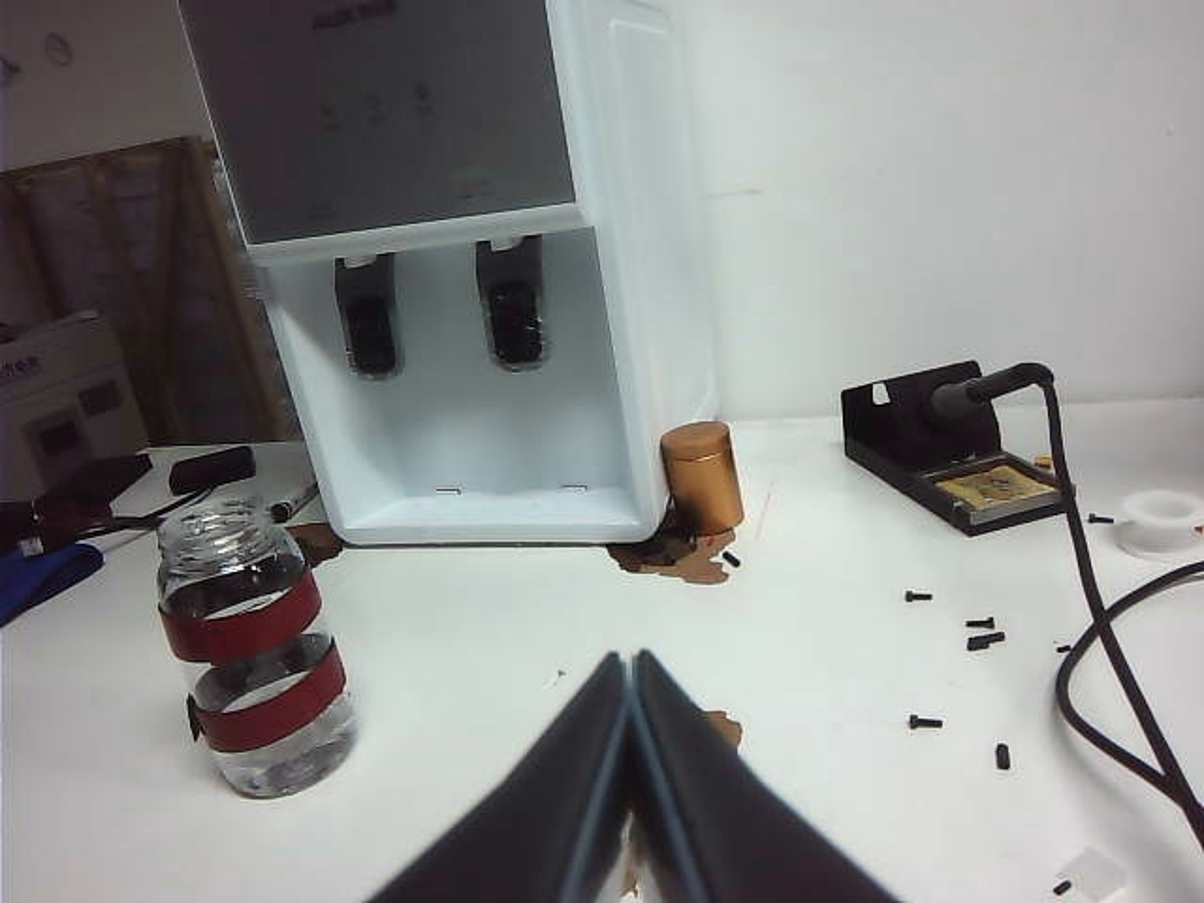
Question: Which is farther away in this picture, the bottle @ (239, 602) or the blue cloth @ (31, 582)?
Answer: blue cloth

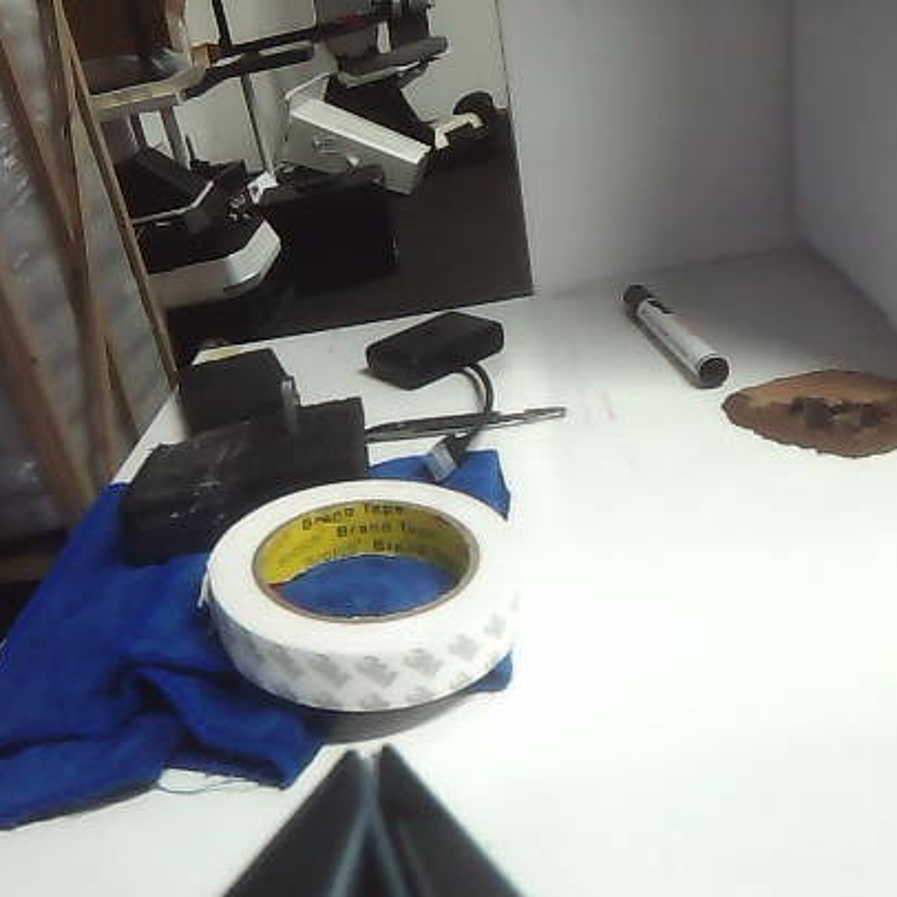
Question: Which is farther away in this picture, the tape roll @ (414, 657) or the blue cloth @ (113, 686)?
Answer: blue cloth

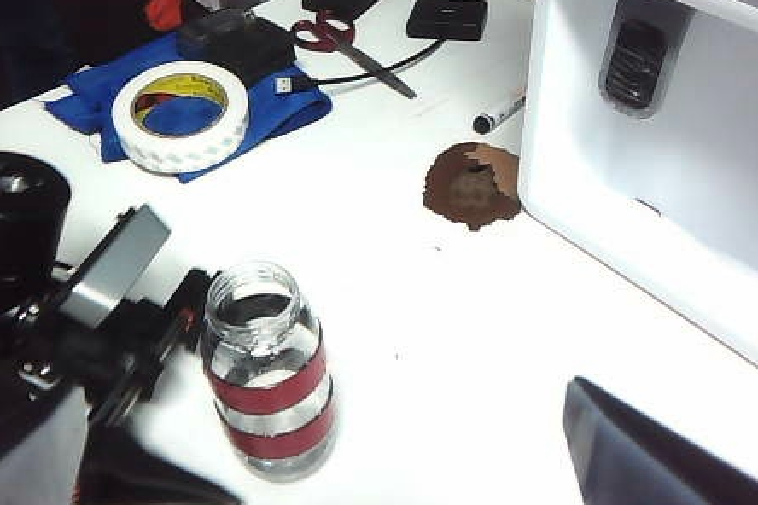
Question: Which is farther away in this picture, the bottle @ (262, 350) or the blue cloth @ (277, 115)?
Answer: blue cloth

